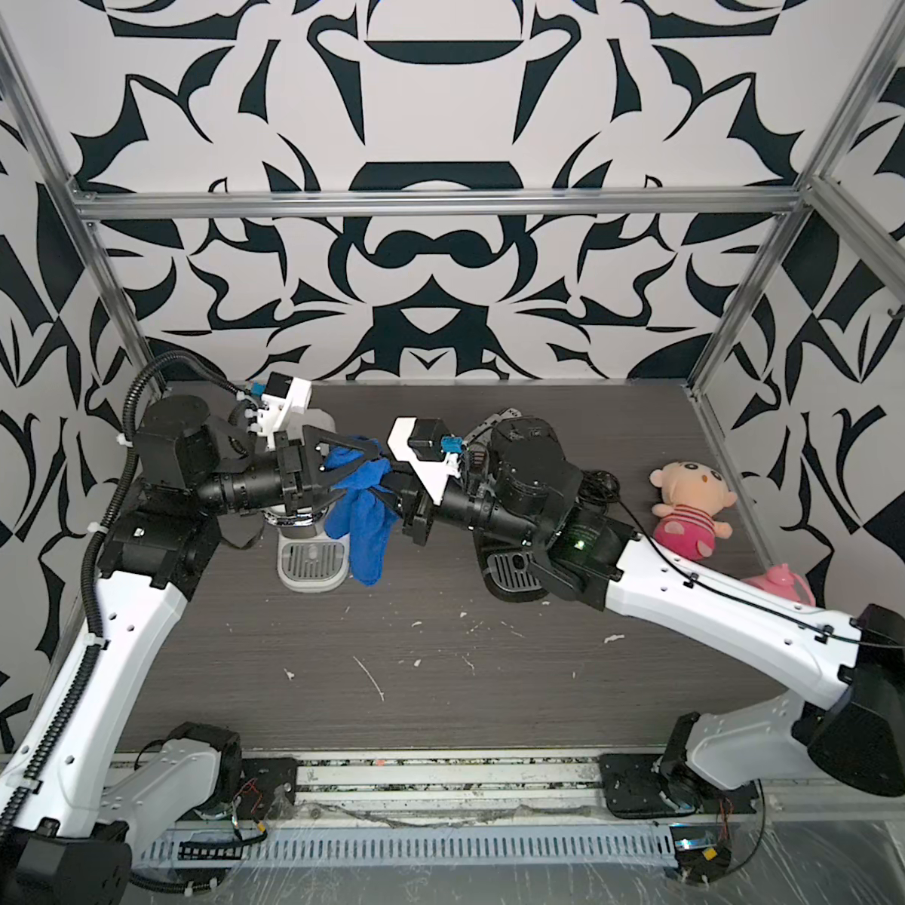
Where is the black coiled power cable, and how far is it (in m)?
(597, 489), 1.025 m
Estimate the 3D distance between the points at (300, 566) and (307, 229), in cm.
57.3
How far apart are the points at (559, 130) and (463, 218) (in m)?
0.20
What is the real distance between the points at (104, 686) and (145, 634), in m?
0.04
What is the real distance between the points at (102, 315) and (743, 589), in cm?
109.7
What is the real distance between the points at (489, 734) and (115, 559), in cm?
57.7
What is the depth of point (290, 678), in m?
0.84
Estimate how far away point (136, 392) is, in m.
0.47
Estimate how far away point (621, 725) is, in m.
0.81
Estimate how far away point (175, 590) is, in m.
0.48
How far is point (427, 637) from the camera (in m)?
0.89
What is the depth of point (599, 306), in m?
1.13
